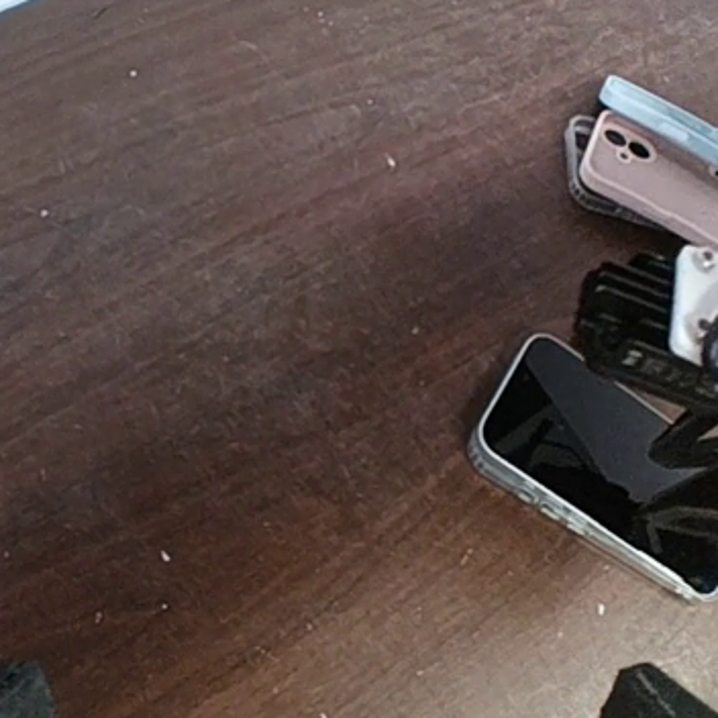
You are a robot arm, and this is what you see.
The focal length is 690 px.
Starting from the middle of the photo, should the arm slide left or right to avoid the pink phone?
left
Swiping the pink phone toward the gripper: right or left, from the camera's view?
left
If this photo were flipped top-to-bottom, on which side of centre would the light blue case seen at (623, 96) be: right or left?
right
